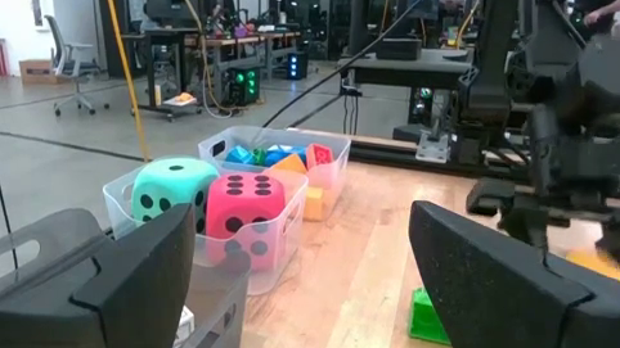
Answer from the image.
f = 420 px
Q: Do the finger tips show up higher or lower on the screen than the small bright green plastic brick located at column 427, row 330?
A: Higher.
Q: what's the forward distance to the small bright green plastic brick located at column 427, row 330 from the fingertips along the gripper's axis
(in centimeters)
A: 17.8 cm.
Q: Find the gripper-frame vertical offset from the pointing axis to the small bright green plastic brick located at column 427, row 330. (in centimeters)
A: 21.3 cm down.
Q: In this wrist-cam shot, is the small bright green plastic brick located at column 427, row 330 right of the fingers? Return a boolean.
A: True
